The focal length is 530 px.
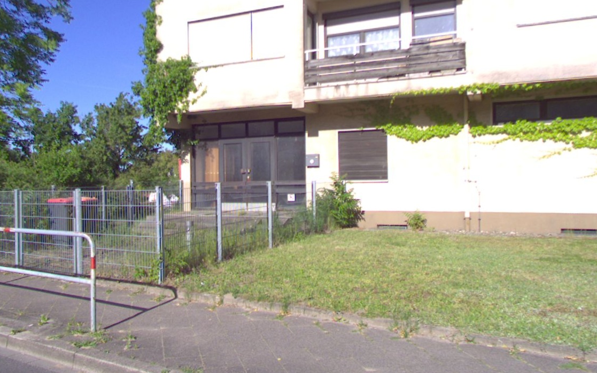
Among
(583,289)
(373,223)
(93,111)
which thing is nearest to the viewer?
(583,289)

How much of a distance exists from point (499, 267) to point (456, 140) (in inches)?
246

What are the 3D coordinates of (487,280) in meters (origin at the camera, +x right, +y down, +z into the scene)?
(2.33, 1.13, 7.05)

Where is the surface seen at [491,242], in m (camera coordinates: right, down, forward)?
(3.87, 1.10, 11.50)

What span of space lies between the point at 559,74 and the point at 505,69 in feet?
3.32

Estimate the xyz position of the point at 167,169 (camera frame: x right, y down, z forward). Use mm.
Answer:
(-10828, -1342, 43056)

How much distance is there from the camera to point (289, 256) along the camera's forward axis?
9320mm

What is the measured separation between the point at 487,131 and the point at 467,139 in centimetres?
48

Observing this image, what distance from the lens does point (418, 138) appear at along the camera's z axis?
558 inches

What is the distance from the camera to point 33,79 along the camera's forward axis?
16.2 m

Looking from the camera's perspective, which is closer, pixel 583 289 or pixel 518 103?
pixel 583 289

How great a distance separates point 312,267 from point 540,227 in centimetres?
748

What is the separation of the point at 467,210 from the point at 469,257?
15.7ft

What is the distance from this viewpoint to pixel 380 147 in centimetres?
1464

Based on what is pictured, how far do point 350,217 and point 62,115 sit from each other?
139ft

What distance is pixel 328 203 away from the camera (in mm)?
13724

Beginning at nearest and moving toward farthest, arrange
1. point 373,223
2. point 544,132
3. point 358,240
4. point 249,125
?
1. point 358,240
2. point 544,132
3. point 373,223
4. point 249,125

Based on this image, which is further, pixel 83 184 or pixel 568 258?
pixel 83 184

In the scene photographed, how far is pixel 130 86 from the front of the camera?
15376 millimetres

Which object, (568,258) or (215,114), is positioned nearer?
(568,258)

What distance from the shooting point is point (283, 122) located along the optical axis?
15.6m

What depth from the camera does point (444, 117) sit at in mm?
13996

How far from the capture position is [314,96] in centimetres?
1378
